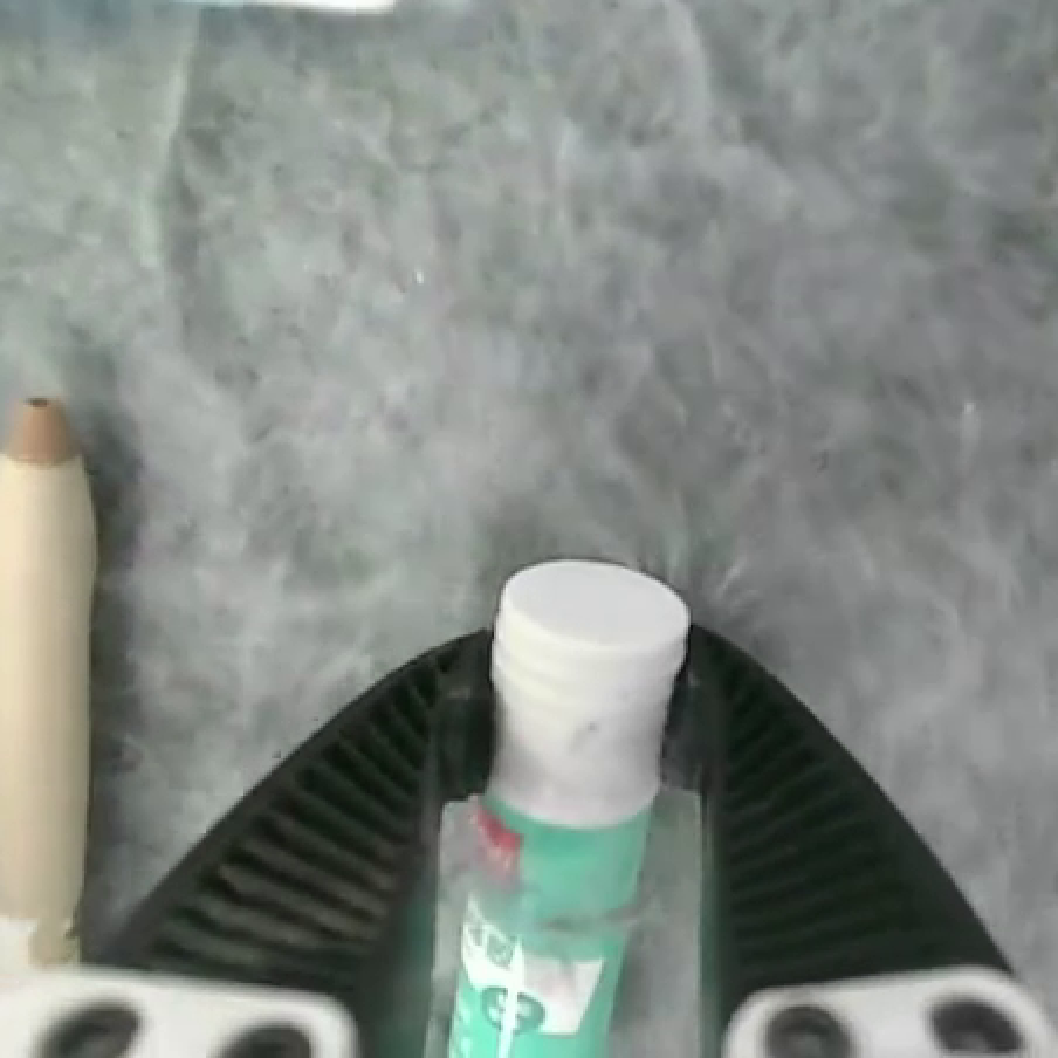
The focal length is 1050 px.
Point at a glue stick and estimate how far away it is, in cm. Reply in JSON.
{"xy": [588, 635], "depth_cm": 10.7}
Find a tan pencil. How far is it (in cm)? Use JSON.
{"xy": [38, 537], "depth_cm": 11.4}
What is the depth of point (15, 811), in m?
0.126
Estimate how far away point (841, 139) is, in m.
0.102
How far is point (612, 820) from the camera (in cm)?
11.5
